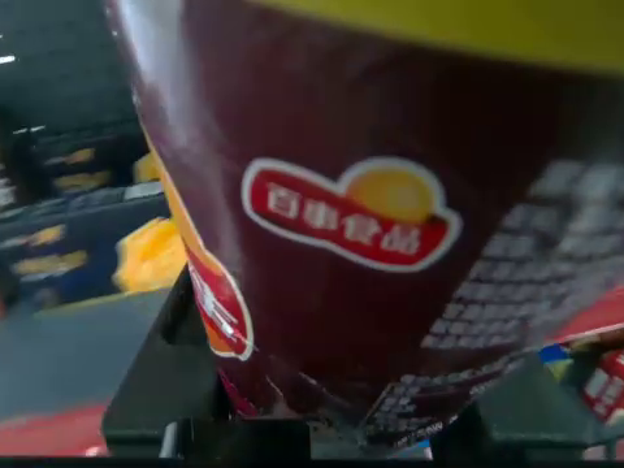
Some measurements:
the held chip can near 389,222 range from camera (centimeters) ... 4
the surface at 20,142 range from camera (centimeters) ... 44
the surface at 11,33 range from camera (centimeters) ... 39
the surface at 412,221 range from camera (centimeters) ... 4
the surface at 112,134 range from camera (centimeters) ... 44
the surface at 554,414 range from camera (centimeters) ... 7
